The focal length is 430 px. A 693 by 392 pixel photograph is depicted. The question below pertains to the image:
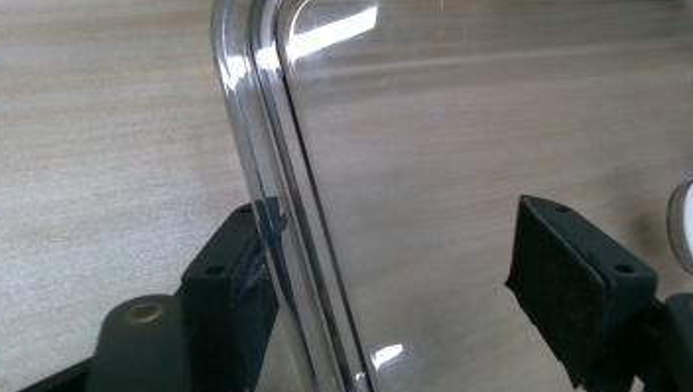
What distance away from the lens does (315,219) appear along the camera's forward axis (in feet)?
0.369

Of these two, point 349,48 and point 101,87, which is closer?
point 101,87

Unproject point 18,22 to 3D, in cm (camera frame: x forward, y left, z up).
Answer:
(10.3, 7.8, 4.1)

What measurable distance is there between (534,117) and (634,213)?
2.23 inches

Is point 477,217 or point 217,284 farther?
point 477,217

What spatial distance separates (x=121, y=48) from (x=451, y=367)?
0.120 metres

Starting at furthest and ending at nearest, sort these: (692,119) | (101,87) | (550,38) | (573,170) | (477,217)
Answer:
(692,119) → (550,38) → (573,170) → (477,217) → (101,87)

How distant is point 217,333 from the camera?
6.5 centimetres

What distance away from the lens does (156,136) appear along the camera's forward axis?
0.106 metres

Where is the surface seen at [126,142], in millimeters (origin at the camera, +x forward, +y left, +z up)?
(103, 52, 13)

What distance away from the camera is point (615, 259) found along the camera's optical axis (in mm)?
70

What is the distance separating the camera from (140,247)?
3.81 inches

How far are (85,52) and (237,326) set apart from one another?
3.29 inches

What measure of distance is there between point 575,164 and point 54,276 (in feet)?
0.548

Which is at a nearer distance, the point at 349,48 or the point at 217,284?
the point at 217,284

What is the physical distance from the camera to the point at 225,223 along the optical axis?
0.276ft

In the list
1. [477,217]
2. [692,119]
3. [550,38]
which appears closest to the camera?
[477,217]

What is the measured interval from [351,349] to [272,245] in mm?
38

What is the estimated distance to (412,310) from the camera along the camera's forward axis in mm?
116

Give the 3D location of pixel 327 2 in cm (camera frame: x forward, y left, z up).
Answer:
(14.0, 0.6, 6.3)

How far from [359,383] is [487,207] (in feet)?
0.225

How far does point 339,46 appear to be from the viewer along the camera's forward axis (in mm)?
136

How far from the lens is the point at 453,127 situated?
14.4cm
